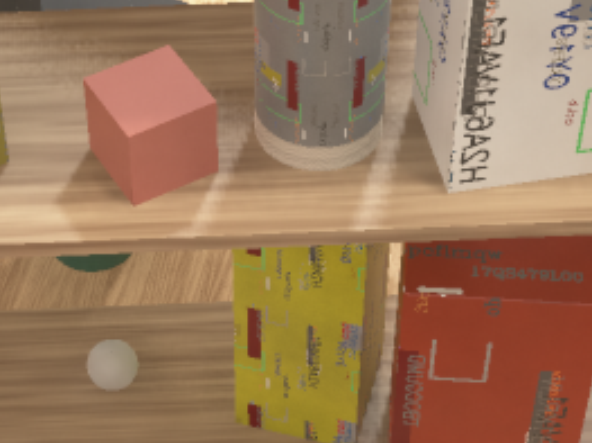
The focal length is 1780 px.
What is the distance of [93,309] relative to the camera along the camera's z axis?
3.436 ft

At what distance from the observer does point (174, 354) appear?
3.364ft

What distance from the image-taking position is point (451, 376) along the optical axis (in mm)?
896

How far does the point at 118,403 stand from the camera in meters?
1.000

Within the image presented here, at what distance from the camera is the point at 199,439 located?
0.985 m

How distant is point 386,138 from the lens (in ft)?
2.691
